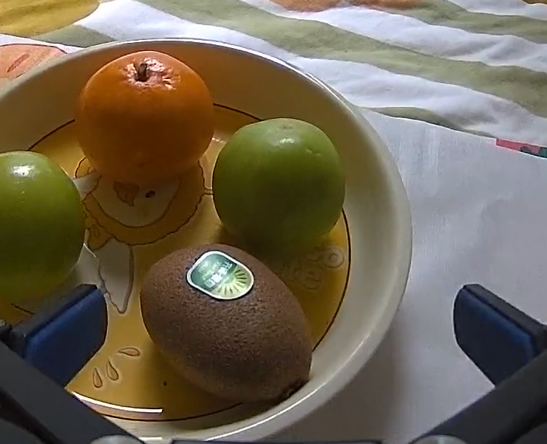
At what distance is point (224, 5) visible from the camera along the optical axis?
0.637 metres

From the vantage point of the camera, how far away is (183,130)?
0.220 metres

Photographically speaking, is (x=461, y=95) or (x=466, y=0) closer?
(x=461, y=95)

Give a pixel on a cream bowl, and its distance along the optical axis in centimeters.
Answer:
[387, 179], 22.2 centimeters

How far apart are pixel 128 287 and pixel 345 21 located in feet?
1.758

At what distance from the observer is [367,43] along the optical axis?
0.628 meters

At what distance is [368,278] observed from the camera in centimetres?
21.0

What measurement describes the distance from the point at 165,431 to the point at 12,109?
6.40 inches

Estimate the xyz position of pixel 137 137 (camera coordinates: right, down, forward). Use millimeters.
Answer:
(-55, -33, 215)

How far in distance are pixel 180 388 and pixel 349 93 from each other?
0.439 m

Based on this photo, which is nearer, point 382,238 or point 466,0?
point 382,238

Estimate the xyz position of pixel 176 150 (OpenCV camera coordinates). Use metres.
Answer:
(-0.040, -0.029, 0.221)

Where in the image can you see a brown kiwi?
(228, 335)

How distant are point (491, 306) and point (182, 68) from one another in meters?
0.165

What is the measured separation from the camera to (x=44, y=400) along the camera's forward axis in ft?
0.230

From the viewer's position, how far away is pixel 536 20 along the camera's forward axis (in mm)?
674

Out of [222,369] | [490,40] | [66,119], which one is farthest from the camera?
[490,40]

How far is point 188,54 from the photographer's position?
0.864ft

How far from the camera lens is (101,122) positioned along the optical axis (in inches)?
8.52
